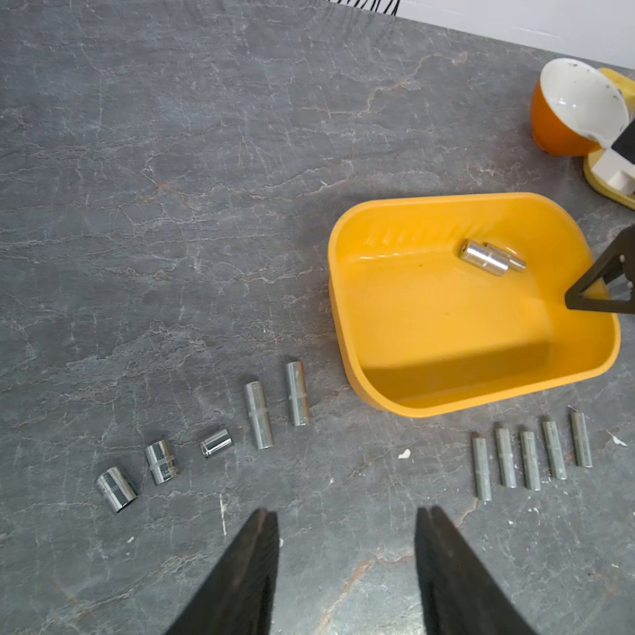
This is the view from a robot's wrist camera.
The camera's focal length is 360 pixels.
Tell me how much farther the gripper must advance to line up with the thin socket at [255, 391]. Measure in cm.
16.1
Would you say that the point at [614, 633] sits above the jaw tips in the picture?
No
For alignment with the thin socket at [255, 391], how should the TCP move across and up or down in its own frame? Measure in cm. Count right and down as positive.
(-7.0, 8.3)
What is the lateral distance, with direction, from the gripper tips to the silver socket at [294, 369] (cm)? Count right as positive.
-4.1
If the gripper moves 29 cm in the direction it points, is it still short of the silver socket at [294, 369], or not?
No
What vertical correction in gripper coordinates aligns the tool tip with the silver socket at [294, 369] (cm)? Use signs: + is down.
7.5
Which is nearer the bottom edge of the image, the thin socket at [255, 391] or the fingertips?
The fingertips
